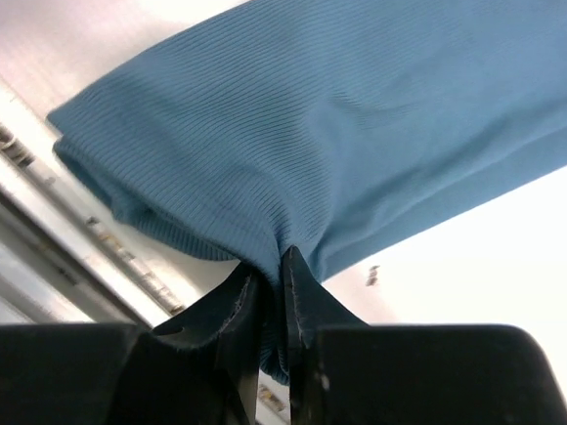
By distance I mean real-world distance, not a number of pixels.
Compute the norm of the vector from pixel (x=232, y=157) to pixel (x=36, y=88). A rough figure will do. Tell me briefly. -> 7cm
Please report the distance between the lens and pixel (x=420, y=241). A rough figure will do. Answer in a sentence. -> Its depth is about 20cm.
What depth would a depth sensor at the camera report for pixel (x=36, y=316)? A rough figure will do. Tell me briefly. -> About 16cm.
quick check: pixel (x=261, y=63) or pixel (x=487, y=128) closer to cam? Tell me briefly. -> Pixel (x=261, y=63), by the look of it.
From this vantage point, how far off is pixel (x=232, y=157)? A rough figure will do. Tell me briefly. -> 15cm from the camera.
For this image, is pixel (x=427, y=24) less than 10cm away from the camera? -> no
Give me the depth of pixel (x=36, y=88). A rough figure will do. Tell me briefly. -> 14cm.
